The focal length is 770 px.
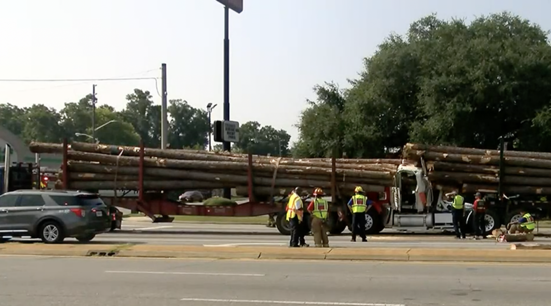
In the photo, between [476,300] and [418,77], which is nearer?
[476,300]

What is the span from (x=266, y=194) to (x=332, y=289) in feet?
47.1

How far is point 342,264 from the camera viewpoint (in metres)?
15.4

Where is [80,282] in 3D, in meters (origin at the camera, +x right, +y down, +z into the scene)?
(-3.28, 2.18, 12.91)

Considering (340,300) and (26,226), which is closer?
(340,300)

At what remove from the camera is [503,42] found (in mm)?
41438

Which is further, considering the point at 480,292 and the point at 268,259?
the point at 268,259

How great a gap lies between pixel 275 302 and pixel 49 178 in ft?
69.0

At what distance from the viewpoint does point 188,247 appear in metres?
18.3

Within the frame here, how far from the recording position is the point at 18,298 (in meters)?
11.3

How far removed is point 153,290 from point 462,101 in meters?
29.5

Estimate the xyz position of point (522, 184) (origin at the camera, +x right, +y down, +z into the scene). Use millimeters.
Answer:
(8175, 1042, 25469)

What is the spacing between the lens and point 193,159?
2694 centimetres

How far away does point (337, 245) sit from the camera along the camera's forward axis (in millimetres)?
20078

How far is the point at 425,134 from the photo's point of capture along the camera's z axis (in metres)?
39.6

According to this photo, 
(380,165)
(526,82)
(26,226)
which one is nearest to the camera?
(26,226)

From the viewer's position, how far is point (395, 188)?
82.4ft

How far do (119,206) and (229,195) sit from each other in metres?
7.24

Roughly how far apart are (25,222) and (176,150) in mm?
7845

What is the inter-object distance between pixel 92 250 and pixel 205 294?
706 cm

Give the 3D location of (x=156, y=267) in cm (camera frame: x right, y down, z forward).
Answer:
(-236, 227, 1527)

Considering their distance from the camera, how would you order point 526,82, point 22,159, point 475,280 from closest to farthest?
point 475,280 < point 526,82 < point 22,159

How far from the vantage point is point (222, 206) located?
26.4m
